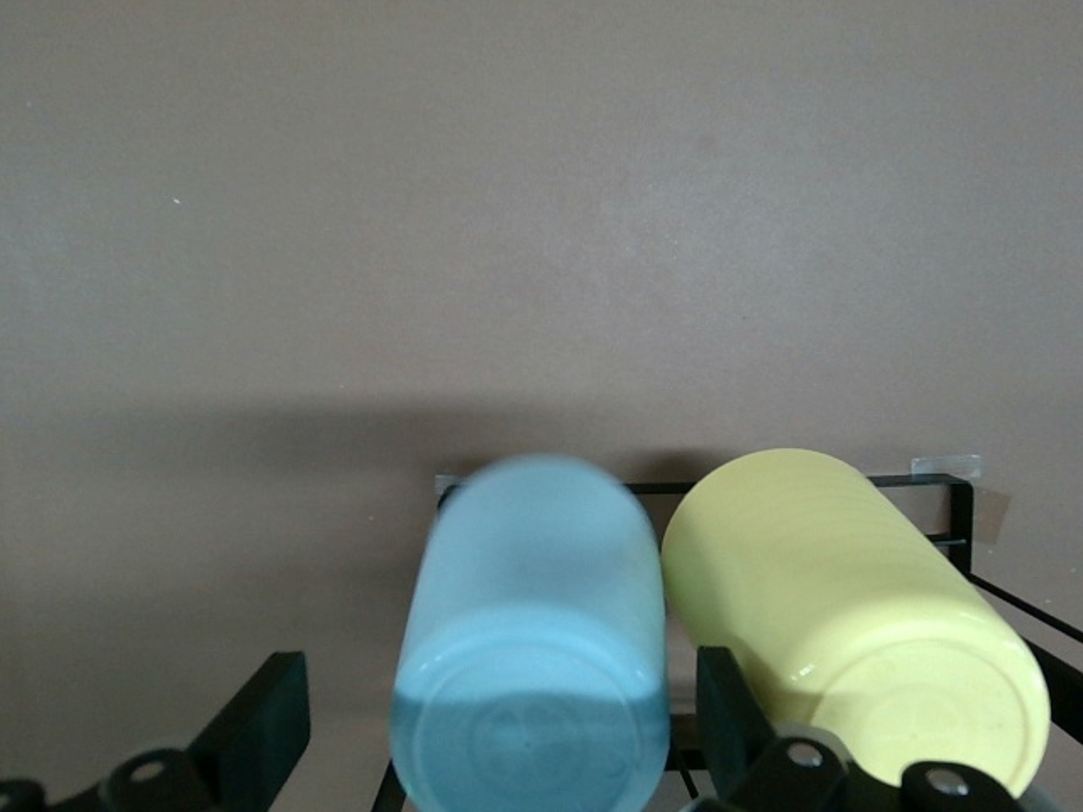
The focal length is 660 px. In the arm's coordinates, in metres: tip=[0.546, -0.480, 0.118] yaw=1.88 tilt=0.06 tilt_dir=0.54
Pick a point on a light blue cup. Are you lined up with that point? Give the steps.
Light blue cup: at (532, 701)
Going straight down, the gripper lands at: (505, 661)
Gap right in the image: about 0.007 m
Gap up in the image: about 0.008 m, after correcting for the viewing angle (in raw pixels, the point is below the landing spot)
Image right, in the arm's axes = (cos(yaw), sin(yaw)) = (cos(1.88), sin(1.88)) = (-0.304, 0.953)
Image up, in the arm's axes = (-sin(yaw), cos(yaw)) = (-0.953, -0.304)
Move = gap right * image right + gap up * image up = 0.007 * (-0.304, 0.953) + 0.008 * (-0.953, -0.304) = (-0.010, 0.004) m
Target = tip + move = (0.546, -0.480) + (-0.010, 0.004) = (0.536, -0.476) m
Distance to move = sqrt((-0.010)^2 + 0.004^2) = 0.011 m
Lined up (within 0.02 m)? 0.011 < 0.02, so yes
